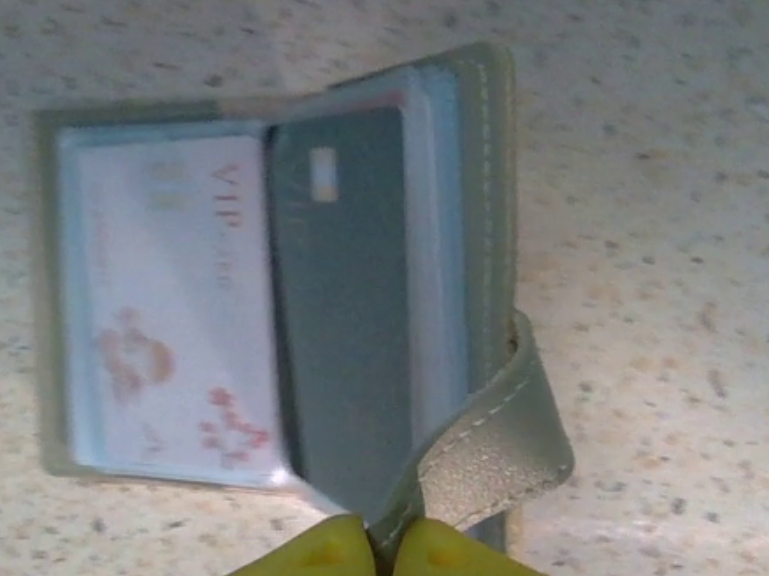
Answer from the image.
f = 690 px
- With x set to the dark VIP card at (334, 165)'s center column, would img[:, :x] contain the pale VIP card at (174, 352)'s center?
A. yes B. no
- A
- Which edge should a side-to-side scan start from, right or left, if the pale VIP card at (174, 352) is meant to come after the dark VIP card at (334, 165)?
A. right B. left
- A
